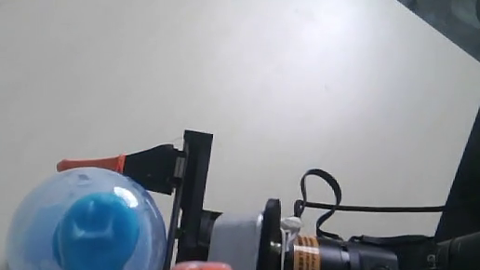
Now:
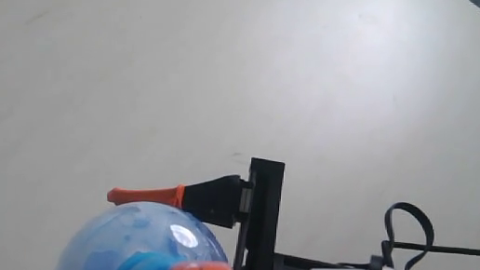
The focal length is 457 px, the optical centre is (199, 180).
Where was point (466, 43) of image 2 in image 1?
[394, 39]
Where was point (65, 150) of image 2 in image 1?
[19, 133]
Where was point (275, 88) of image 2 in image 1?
[220, 78]
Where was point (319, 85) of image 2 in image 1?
[260, 75]
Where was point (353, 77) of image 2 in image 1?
[291, 69]
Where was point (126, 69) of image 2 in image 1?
[78, 59]
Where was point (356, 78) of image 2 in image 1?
[294, 70]
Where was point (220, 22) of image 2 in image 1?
[167, 17]
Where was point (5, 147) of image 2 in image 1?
out of view
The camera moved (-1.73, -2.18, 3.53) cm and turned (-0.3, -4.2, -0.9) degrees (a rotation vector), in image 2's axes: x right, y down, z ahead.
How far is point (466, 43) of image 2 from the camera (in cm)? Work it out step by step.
Same point in image 1: (394, 39)
Lens distortion: small
Corrected for the turn = (394, 39) rotated by (0.3, 4.2, 0.9) degrees = (438, 35)
Shift in x = 438 − 466 = -28 px
Pixels from centre = 438 − 199 = 239 px
Depth = (focal length × move right − pixels from centre × move ahead) ÷ shift = (457 × (-1.73) − 239 × 3.53) ÷ (-28) = (-790.61 − 843.67) ÷ (-28) = -1634.28 ÷ (-28) = 58.4 cm
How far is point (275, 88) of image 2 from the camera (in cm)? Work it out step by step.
Same point in image 1: (220, 78)
Lens distortion: small
Corrected for the turn = (220, 78) rotated by (0.3, 4.2, 0.9) degrees = (255, 75)
Shift in x = 255 − 275 = -20 px
Pixels from centre = 255 − 199 = 56 px
Depth = (focal length × move right − pixels from centre × move ahead) ÷ shift = (457 × (-1.73) − 56 × 3.53) ÷ (-20) = (-790.61 − 197.68) ÷ (-20) = -988.29 ÷ (-20) = 49.4 cm
